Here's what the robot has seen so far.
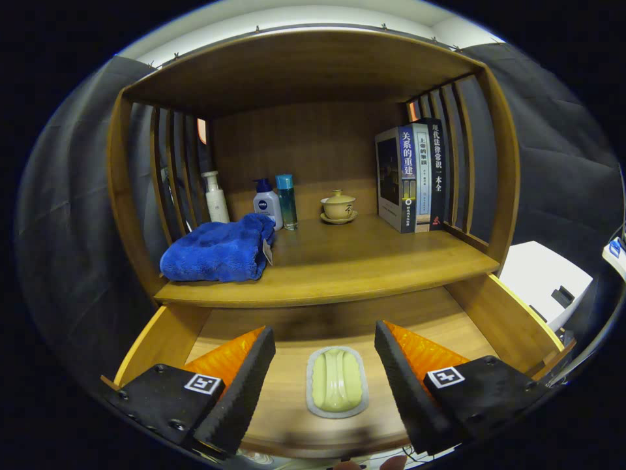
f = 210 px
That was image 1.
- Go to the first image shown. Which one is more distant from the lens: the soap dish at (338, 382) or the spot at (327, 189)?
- The spot at (327, 189).
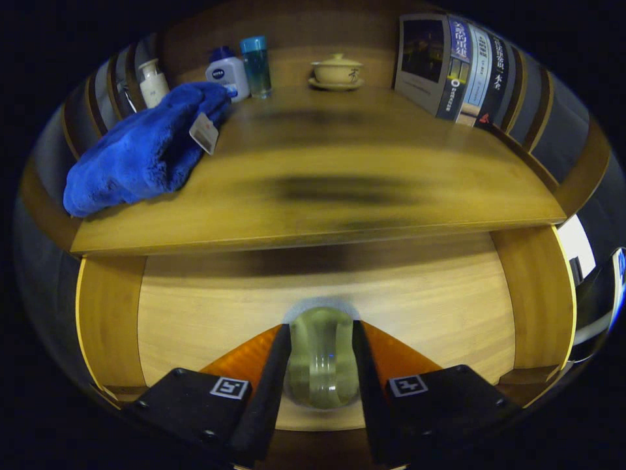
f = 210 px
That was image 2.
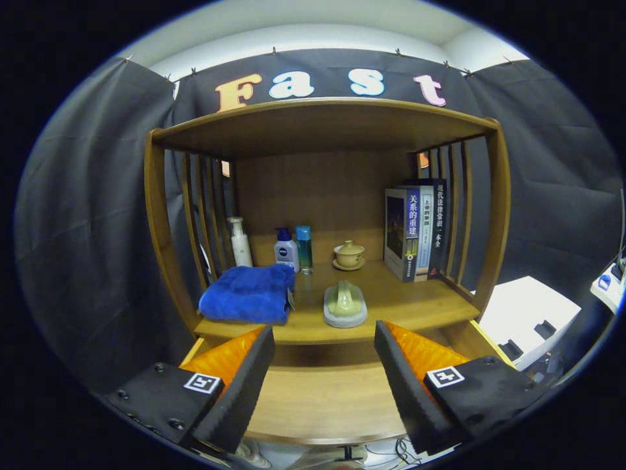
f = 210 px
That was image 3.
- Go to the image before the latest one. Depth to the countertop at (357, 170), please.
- Approximately 12.4 cm.
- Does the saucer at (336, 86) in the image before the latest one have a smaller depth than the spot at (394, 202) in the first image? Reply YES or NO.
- YES.
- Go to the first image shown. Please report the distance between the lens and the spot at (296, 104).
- Approximately 47.4 cm.
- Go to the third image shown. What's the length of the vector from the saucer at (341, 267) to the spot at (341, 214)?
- Approximately 17.9 cm.
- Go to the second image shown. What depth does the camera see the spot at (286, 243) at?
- Approximately 10.2 cm.
